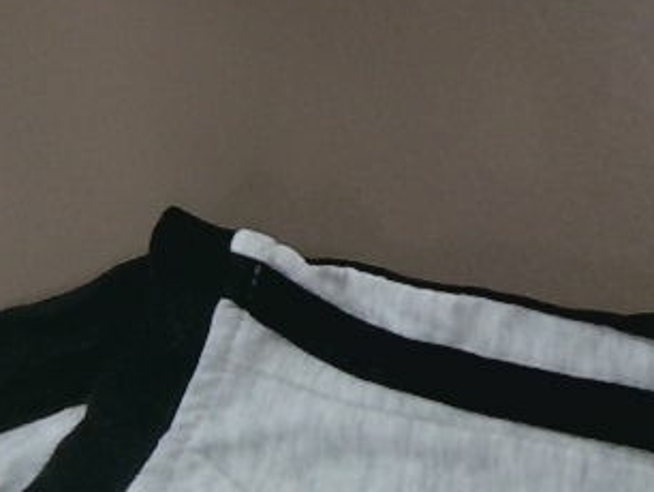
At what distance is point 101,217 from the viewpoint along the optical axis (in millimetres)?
257

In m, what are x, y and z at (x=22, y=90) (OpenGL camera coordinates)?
(-0.081, 0.042, -0.278)

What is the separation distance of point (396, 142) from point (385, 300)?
39 mm

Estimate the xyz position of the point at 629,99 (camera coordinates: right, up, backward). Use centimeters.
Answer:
(6.5, 3.2, -20.6)

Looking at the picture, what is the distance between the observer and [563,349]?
19.5cm

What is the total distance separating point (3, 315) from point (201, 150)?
0.06m

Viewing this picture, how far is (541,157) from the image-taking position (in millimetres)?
211

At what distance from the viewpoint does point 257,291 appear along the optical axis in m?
0.22

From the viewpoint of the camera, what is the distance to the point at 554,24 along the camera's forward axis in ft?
0.71

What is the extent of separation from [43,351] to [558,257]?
126mm

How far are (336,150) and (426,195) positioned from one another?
0.03 meters

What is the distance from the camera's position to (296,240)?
0.762 ft

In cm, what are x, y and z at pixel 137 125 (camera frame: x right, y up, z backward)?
(-4.8, 3.1, -25.9)

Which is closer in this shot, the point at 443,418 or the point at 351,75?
the point at 443,418

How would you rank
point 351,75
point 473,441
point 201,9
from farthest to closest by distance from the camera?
point 201,9, point 351,75, point 473,441

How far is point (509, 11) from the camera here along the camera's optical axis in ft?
0.73

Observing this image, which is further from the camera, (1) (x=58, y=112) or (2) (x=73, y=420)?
(1) (x=58, y=112)

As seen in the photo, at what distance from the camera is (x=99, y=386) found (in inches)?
9.38

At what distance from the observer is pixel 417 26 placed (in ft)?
0.76

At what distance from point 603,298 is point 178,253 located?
0.10 meters

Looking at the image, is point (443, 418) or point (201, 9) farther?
point (201, 9)

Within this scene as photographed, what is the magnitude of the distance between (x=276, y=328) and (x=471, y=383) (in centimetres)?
4.6

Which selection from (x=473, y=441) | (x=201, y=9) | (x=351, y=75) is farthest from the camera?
(x=201, y=9)
